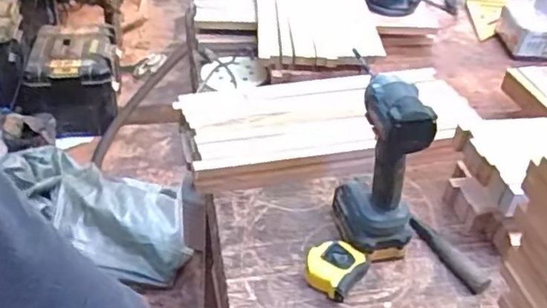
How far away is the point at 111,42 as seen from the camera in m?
2.671

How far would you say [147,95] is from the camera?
9.360 ft

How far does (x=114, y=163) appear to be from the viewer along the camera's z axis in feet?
7.872

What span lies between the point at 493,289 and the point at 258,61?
57.7cm

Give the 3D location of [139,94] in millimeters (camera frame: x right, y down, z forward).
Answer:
(-659, -290, 2876)

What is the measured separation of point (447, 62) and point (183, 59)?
73.44 inches

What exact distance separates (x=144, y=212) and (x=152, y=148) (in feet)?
1.832

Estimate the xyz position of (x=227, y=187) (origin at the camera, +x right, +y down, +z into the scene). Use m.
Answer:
(-0.069, 0.049, 0.870)

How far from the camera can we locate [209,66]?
1.153 meters

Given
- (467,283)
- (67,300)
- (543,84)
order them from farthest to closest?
(543,84) → (467,283) → (67,300)

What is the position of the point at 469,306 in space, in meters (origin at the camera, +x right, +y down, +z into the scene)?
(0.251, 0.195, 0.751)

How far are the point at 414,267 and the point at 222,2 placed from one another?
0.787 meters

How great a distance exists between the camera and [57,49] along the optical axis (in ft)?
8.364

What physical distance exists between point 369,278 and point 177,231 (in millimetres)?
1185

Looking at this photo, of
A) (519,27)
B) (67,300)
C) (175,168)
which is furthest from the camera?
(175,168)

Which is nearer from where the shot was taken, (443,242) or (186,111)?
(443,242)

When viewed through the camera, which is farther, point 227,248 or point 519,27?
point 519,27

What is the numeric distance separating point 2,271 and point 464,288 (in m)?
0.655

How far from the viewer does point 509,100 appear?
44.39 inches

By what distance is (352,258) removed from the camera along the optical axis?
0.756 m

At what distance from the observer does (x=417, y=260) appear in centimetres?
80.4

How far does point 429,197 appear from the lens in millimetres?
928

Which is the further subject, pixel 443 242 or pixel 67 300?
pixel 443 242
